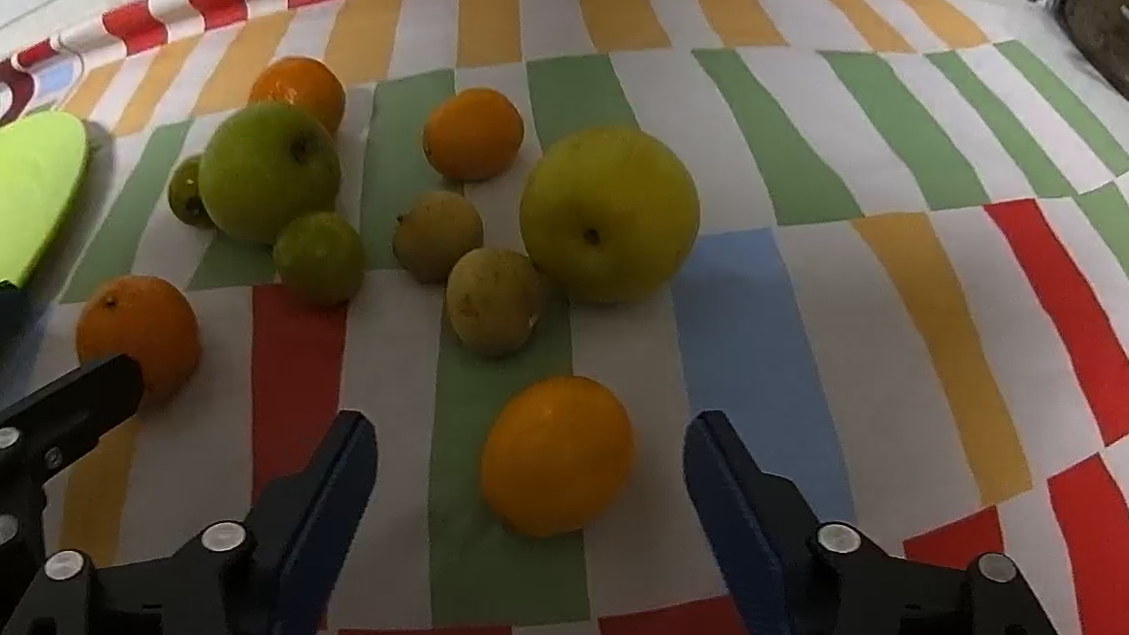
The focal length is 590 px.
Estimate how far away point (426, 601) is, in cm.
12.2
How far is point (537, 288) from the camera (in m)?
0.157
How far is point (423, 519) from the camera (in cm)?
13.5
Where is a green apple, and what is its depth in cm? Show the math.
Location: (608, 201)
Opposite edges: (544, 155), (674, 272)
Size in the image = sqrt((674 - 544)**2 + (272 - 155)**2) = 175 px
Actual size ~ 4.7 cm
Distance = focal length * actual size / size in the image = 590 * 4.7 / 175 = 15.8 cm
